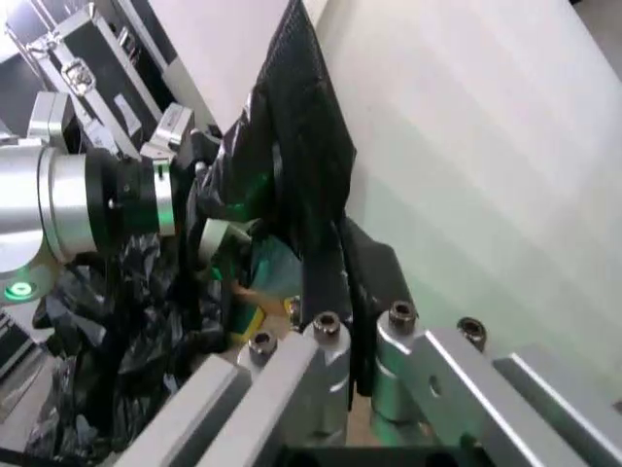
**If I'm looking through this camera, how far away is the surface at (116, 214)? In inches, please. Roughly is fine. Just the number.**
10

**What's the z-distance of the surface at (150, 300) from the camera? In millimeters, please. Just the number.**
760

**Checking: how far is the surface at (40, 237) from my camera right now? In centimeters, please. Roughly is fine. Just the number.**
23

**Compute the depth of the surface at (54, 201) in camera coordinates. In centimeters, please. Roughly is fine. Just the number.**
23

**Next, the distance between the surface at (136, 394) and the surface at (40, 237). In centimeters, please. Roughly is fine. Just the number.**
61

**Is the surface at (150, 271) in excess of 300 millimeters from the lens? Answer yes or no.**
yes

